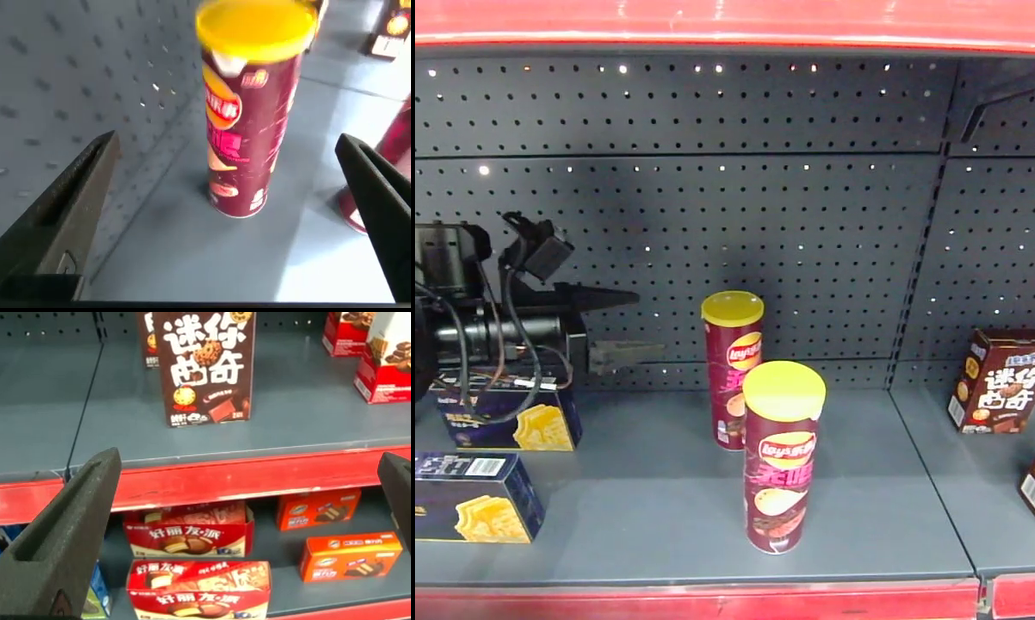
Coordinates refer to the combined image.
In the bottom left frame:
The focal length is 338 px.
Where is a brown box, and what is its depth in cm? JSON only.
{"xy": [193, 352], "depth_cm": 30.7}
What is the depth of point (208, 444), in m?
0.346
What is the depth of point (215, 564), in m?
0.579
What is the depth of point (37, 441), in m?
0.343
